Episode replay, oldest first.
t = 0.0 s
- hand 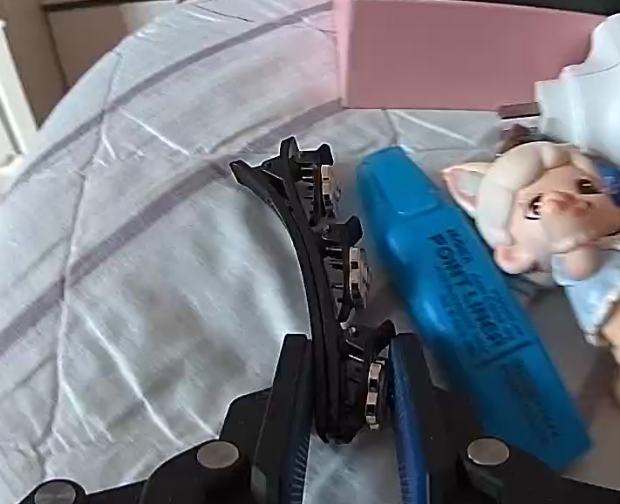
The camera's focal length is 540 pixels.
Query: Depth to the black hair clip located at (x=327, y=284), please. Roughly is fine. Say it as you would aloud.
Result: thirteen centimetres
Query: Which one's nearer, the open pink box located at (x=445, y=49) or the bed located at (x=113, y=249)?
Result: the bed
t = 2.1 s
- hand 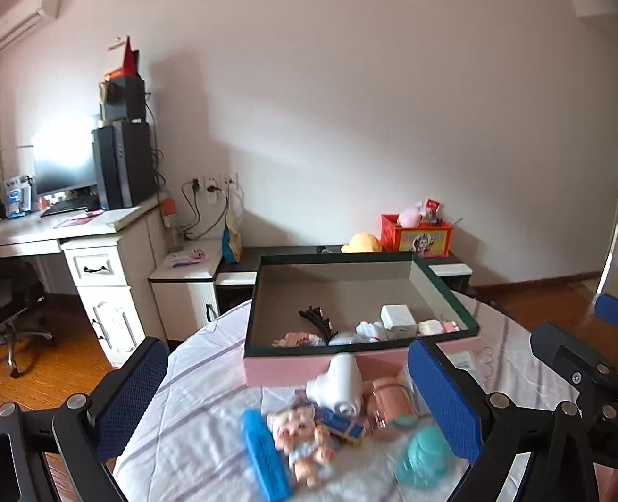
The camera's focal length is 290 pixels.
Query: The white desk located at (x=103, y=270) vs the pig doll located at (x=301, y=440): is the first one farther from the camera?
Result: yep
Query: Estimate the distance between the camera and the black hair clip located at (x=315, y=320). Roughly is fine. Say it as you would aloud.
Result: forty centimetres
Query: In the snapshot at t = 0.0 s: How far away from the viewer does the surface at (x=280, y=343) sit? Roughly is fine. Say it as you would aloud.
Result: thirteen centimetres
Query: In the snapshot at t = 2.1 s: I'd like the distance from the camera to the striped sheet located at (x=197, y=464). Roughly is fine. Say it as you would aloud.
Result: twenty centimetres
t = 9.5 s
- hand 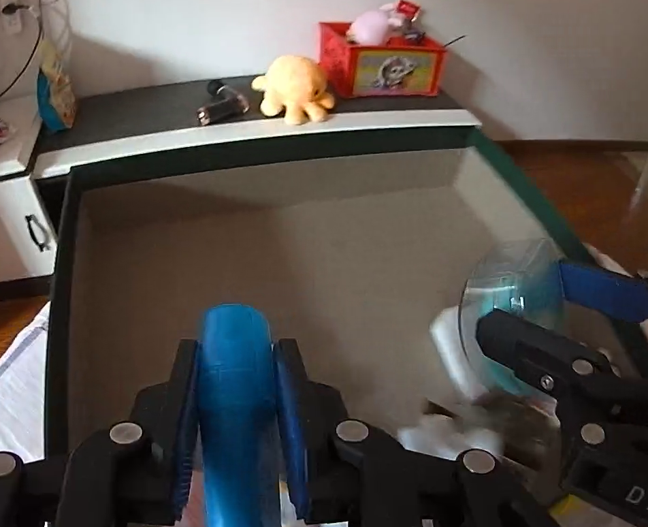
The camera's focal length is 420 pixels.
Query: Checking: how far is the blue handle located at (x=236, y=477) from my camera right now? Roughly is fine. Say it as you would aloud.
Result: nine centimetres
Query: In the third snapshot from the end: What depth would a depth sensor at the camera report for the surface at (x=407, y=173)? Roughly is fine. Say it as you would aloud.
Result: fifteen centimetres
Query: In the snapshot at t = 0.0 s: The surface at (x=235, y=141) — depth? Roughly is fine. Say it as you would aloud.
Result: eighteen centimetres
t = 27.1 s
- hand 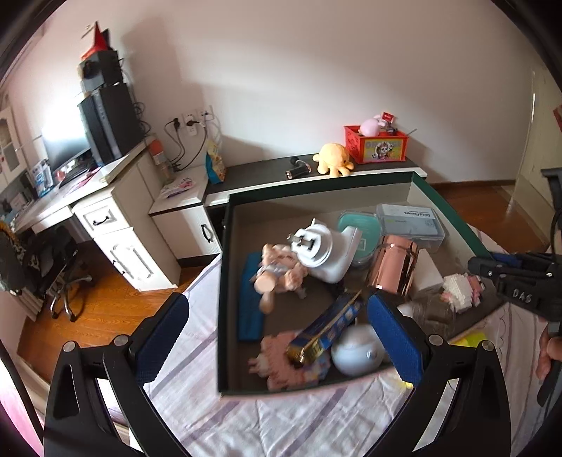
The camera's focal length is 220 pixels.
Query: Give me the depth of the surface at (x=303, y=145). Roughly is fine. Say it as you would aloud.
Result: one hundred nineteen centimetres
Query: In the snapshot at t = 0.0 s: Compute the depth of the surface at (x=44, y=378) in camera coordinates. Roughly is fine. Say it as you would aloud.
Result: twelve centimetres
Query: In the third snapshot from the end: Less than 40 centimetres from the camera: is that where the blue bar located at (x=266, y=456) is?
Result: yep
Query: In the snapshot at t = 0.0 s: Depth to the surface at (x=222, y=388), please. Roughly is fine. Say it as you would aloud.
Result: twelve centimetres
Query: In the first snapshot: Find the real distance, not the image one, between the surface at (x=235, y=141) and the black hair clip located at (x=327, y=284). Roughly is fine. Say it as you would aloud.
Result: seven centimetres
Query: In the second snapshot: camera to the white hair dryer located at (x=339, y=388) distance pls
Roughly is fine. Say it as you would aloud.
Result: twenty-five centimetres
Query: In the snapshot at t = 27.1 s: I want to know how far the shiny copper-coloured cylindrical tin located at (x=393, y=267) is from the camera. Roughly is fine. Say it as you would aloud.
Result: seventeen centimetres
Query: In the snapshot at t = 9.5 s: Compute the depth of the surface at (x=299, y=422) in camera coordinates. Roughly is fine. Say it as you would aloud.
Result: eight centimetres
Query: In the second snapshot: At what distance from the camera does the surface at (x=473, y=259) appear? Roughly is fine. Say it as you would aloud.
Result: one hundred sixty-four centimetres
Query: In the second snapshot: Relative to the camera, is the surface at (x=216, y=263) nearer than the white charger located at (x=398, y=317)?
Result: nope
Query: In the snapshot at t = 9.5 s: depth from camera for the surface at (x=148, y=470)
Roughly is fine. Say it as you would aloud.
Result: seven centimetres
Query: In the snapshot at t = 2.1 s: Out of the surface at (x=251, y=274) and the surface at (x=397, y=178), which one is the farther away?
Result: the surface at (x=397, y=178)
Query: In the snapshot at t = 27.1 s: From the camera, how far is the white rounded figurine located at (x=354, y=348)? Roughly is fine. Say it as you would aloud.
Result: thirteen centimetres
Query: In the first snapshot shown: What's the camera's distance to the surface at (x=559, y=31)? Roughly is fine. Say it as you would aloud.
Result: seventeen centimetres
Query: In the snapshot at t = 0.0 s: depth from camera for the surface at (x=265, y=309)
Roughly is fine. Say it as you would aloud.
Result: fourteen centimetres
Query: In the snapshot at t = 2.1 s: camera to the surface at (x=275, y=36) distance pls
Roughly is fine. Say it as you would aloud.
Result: one hundred twelve centimetres
